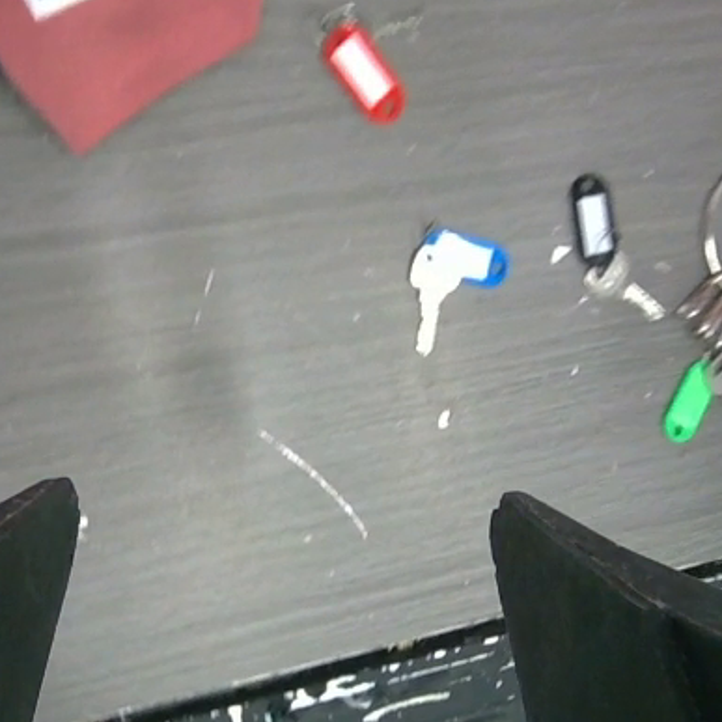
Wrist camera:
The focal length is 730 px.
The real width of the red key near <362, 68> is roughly 2.4cm.
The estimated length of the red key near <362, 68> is 5.0cm.
